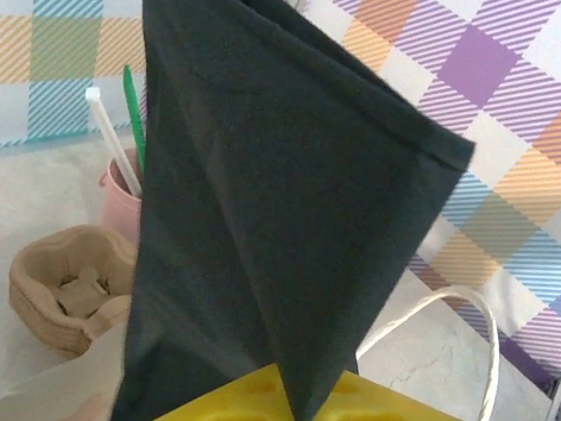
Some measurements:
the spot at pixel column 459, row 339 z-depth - 68.0 cm
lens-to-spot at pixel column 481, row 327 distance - 75.0 cm
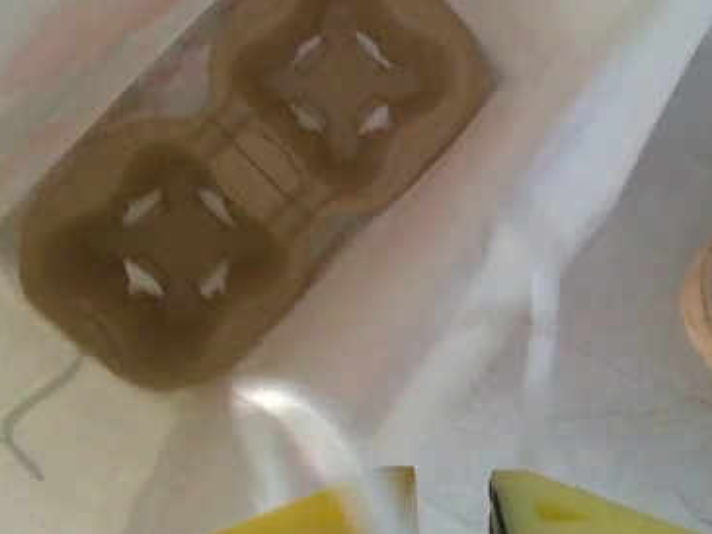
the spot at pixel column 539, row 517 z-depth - 7.7 cm
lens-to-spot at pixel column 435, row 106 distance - 27.6 cm
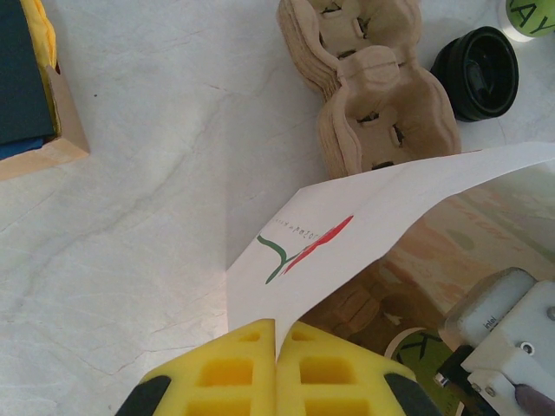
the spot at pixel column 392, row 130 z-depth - 31.6 cm
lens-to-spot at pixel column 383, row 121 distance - 31.5 cm
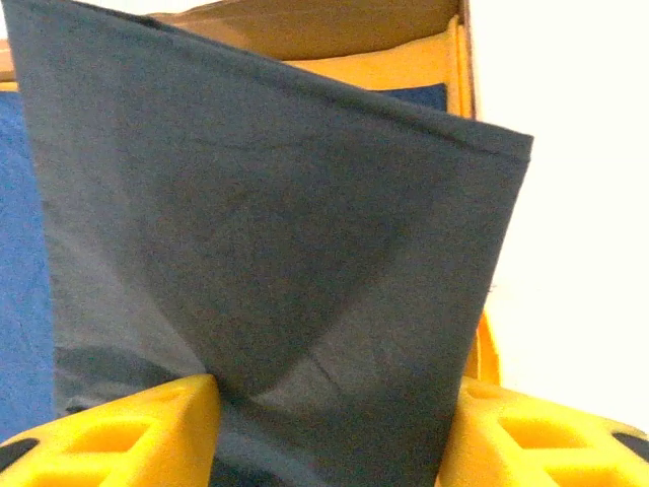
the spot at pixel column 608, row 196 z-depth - 11.9 cm
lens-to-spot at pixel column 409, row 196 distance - 6.8 cm
